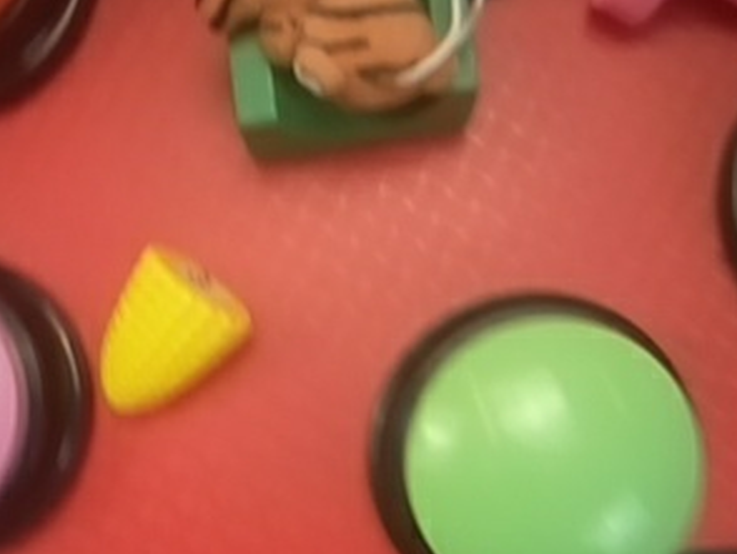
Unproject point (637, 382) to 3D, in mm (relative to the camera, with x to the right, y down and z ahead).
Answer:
(63, 24, 194)

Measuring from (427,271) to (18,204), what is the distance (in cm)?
11.9

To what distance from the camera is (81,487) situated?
0.224 meters

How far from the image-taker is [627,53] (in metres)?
0.243

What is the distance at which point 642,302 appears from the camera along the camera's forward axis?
231mm

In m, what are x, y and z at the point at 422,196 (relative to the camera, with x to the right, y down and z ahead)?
(0.015, -0.022, 0.236)

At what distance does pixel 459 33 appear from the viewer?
200mm

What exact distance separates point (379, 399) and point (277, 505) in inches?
1.61

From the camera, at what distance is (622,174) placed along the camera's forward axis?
0.237m

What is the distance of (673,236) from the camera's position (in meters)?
0.234

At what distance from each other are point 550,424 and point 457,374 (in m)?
0.024

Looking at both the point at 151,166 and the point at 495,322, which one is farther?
the point at 151,166

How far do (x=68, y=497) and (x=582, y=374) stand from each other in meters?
0.143

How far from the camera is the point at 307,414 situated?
0.226m

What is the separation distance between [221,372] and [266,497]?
3.7cm

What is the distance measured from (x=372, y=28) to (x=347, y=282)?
0.227 feet

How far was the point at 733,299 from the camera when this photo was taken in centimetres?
23.1

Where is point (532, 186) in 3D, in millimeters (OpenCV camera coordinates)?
(46, -25, 237)

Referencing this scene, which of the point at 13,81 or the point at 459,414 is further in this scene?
the point at 13,81

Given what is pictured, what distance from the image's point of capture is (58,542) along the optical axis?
22.1cm

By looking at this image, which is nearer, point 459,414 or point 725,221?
point 459,414
